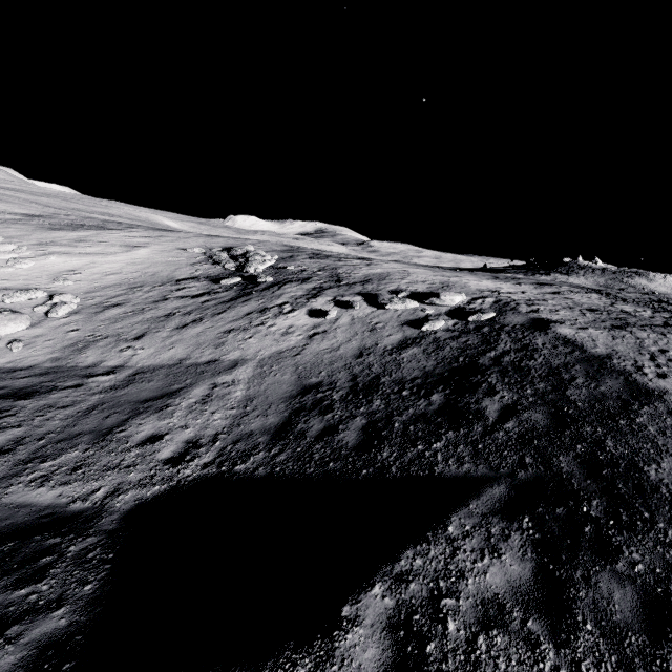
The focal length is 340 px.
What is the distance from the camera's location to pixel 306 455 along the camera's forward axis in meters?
7.45

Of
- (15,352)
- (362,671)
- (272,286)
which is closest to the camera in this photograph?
(362,671)

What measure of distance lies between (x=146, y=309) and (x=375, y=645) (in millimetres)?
15525

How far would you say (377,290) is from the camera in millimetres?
16422

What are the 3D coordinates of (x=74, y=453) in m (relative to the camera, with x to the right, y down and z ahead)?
(-5.90, 2.64, 7.57)

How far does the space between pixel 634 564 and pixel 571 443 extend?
2.43m

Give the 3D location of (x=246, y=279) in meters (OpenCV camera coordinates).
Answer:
(-4.95, -3.10, 18.52)

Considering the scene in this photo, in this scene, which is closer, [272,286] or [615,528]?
[615,528]

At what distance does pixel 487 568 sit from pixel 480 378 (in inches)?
212

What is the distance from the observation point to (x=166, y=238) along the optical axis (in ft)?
89.6

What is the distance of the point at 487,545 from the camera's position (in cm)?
508

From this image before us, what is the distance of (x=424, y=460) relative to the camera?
6922mm

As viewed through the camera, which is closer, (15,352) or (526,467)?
(526,467)

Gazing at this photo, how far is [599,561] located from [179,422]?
345 inches

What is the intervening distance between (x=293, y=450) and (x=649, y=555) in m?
6.14

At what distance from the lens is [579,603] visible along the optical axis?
14.4 feet

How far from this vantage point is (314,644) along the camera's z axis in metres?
3.93

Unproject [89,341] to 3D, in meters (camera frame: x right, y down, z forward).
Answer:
(-9.65, 0.23, 13.16)

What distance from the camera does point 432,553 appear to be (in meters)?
4.94

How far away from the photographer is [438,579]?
462 centimetres

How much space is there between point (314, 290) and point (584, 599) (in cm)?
1417

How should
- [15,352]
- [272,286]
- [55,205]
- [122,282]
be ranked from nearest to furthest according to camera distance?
[15,352] → [272,286] → [122,282] → [55,205]

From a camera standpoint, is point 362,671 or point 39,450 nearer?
point 362,671
